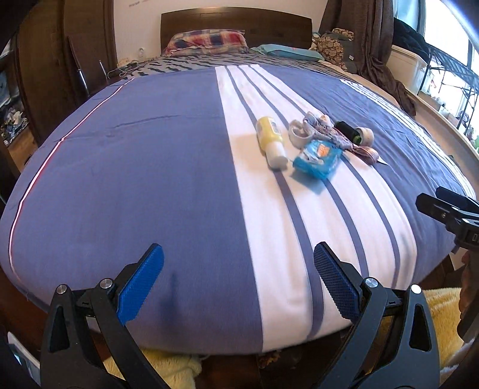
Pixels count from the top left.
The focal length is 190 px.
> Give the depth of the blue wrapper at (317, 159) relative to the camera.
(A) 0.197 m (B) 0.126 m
A
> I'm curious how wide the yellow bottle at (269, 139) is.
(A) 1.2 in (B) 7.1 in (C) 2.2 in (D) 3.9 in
A
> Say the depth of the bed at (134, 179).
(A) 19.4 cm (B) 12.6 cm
A
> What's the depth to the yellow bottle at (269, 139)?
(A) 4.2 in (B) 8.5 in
B
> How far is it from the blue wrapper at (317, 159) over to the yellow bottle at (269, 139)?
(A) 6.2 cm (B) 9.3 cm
A
